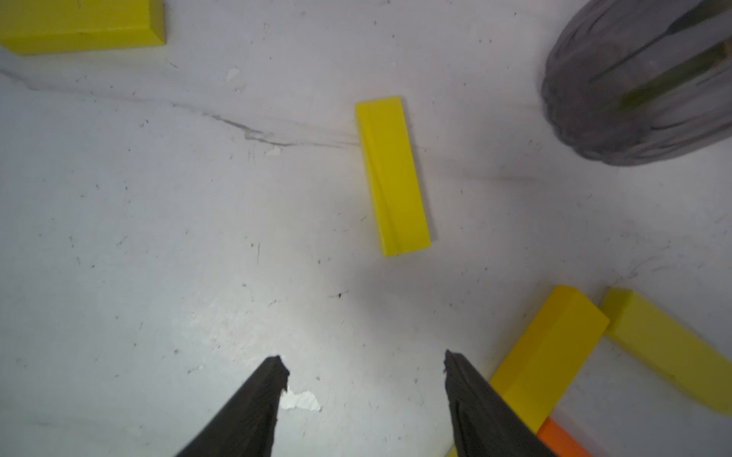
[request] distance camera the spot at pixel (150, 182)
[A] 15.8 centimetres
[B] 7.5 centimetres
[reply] [A] 15.8 centimetres
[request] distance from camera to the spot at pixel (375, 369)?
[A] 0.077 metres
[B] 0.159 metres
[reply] [B] 0.159 metres
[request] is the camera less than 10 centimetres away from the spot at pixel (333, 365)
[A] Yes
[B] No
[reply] [B] No
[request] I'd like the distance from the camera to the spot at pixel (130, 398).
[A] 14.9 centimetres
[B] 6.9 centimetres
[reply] [A] 14.9 centimetres
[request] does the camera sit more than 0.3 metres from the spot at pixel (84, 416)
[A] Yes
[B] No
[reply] [B] No
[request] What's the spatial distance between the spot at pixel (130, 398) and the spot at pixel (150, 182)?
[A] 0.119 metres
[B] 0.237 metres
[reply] [A] 0.119 metres
